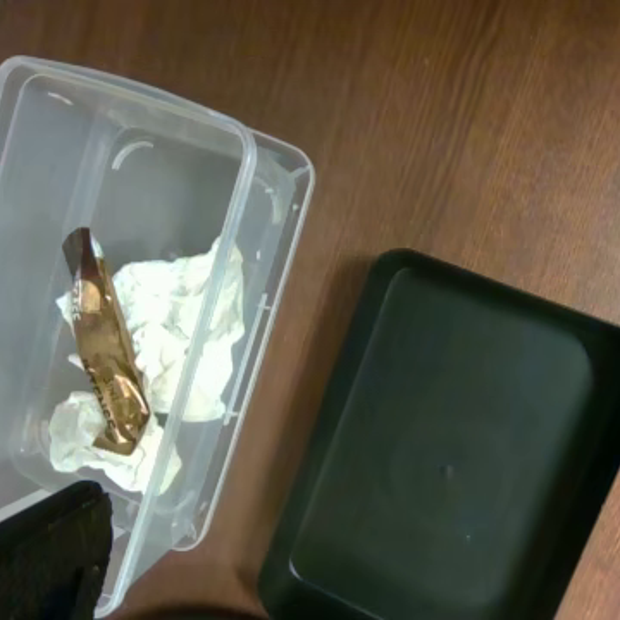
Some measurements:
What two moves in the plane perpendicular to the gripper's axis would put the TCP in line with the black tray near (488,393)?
In the tool frame, pointing the fingers straight at the black tray near (488,393) calls for a shift of 7.7 cm right and 14.1 cm down.
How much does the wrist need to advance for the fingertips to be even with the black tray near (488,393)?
In the gripper's forward direction, the gap from the tips to the black tray measures 25.4 cm.
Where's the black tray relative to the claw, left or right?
To line up with the black tray, the gripper must shift right.
